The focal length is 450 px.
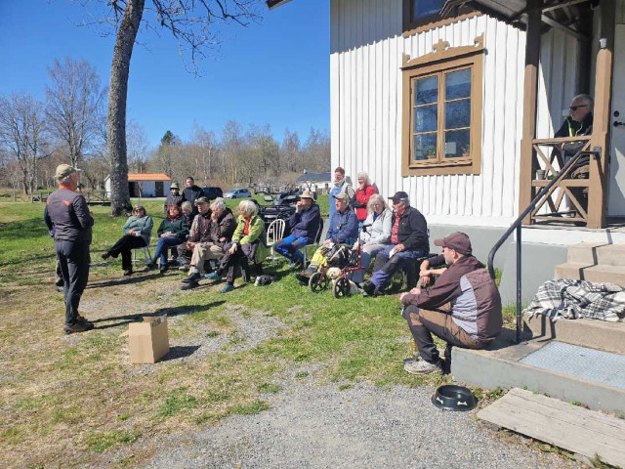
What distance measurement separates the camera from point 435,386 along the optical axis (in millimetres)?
3645

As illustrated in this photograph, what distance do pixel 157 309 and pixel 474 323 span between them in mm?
4590

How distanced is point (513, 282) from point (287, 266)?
4221 millimetres

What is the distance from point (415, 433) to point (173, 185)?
805cm

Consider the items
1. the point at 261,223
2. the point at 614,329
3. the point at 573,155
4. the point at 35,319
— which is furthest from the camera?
the point at 261,223

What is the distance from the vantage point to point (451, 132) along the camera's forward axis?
25.1 ft

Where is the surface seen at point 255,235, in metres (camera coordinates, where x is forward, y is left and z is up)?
(7.45, 0.94, -0.02)

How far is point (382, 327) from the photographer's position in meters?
5.02

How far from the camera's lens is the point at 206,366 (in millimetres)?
4426

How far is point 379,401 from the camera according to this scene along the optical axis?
3.49 meters

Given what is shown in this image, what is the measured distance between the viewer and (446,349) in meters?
4.01

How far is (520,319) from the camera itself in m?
3.77

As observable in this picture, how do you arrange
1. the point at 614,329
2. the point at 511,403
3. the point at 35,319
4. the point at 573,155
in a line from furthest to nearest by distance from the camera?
the point at 35,319
the point at 573,155
the point at 614,329
the point at 511,403

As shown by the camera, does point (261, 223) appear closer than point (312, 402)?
No

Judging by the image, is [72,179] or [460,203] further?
[460,203]

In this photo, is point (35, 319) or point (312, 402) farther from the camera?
point (35, 319)

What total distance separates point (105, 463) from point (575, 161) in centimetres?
497

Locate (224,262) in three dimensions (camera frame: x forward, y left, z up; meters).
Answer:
(7.36, 1.43, -0.45)

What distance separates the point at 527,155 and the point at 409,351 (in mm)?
2851

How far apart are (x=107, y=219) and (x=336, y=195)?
11.5 m

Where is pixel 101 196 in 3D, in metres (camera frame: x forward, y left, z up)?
(43.47, 20.24, 3.60)

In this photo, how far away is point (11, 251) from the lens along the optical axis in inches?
464

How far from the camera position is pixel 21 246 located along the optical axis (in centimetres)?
1241
